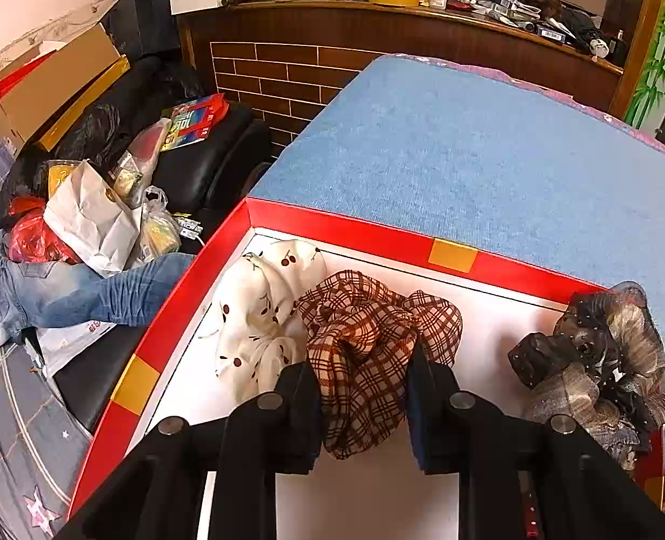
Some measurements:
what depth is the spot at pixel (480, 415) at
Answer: about 6.9 cm
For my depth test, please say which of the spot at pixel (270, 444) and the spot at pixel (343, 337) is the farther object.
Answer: the spot at pixel (343, 337)
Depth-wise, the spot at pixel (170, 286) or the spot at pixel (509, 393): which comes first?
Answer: the spot at pixel (509, 393)
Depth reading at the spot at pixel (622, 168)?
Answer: about 28.7 cm
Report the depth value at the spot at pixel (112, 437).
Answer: about 11.1 cm
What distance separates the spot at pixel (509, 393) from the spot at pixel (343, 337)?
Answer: about 10.1 cm
